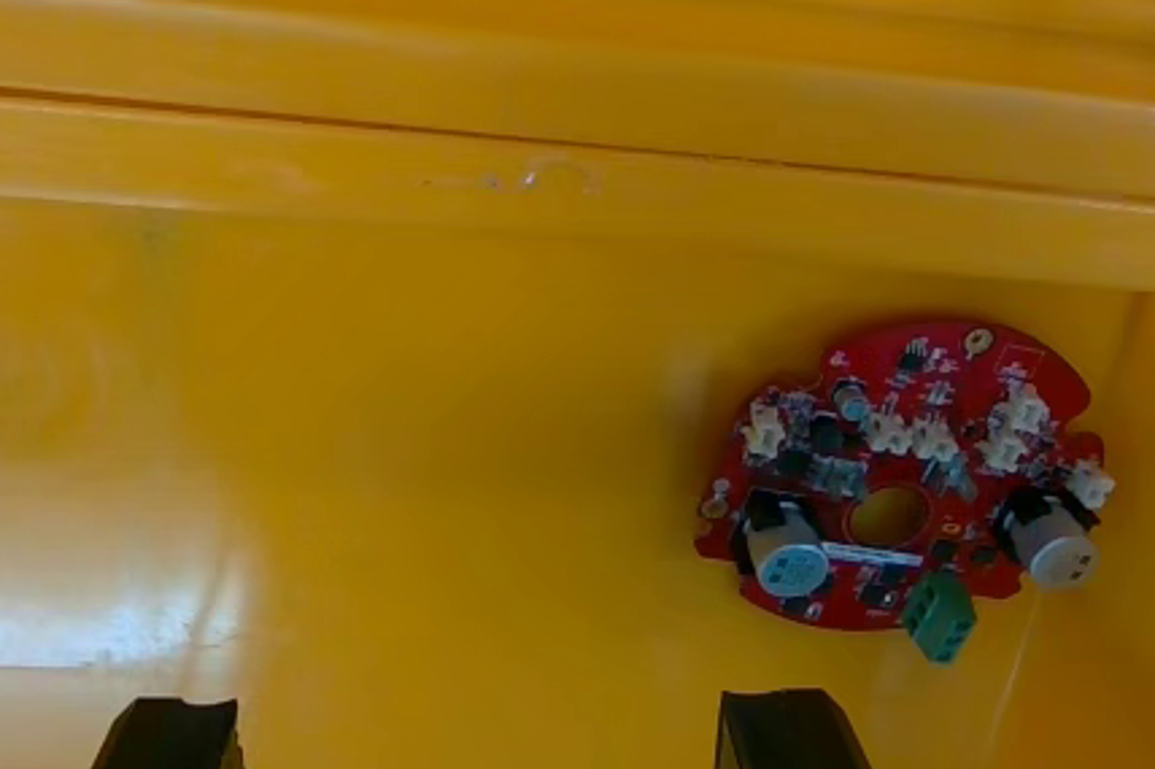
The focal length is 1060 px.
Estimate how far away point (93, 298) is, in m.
0.225
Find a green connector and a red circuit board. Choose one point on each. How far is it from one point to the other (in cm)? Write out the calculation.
Green connector: at (937, 616), depth ~ 25.3 cm
Red circuit board: at (991, 400), depth ~ 23.7 cm
Offset across the image ~ 5.5 cm
Depth offset = 25.3 - 23.7 = 1.6 cm
Total distance = sqrt(offset across the image**2 + depth offset**2) = sqrt(5.5**2 + 1.6**2) = 5.7 cm
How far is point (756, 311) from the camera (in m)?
0.238
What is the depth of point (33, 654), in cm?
25.4
